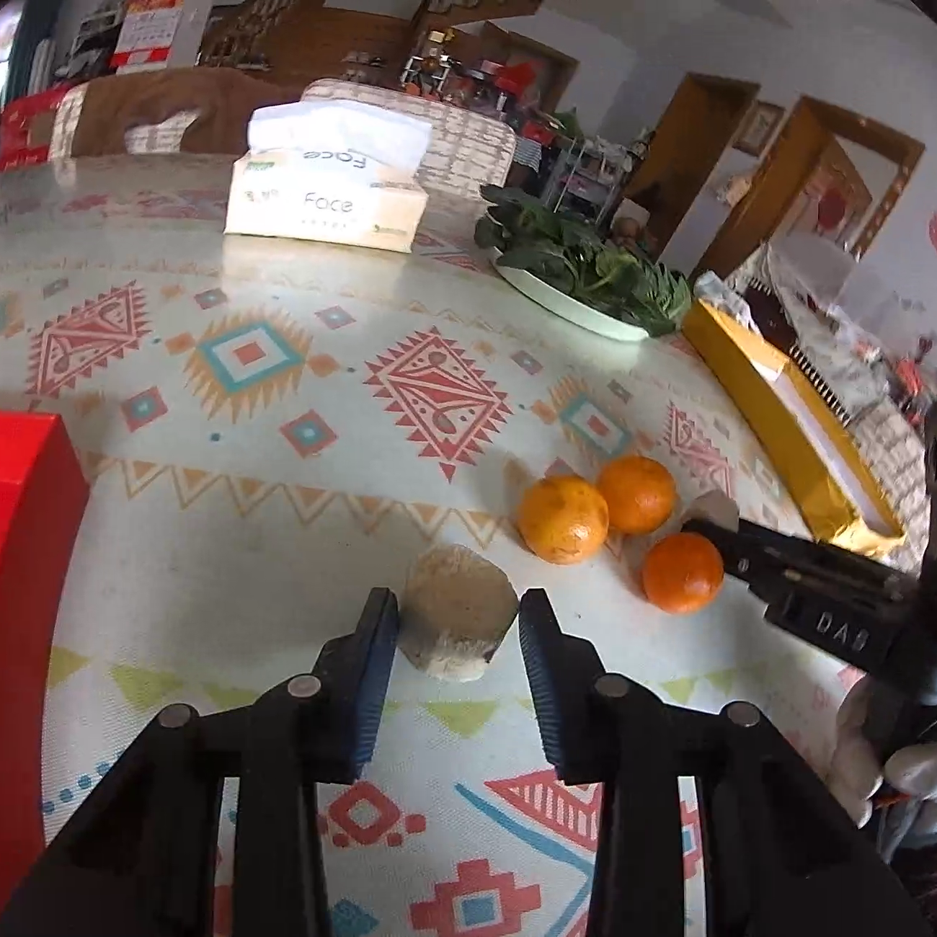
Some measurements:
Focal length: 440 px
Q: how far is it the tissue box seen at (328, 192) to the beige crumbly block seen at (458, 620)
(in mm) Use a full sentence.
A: The tissue box seen at (328, 192) and the beige crumbly block seen at (458, 620) sit about 277 mm from each other.
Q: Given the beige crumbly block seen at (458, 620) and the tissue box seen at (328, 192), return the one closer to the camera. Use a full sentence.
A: Between the tissue box seen at (328, 192) and the beige crumbly block seen at (458, 620), the nearer to the camera turns out to be the beige crumbly block.
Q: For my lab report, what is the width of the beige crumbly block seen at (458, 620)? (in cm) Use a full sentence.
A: From the image, the width of the beige crumbly block seen at (458, 620) is estimated at 3.0 cm.
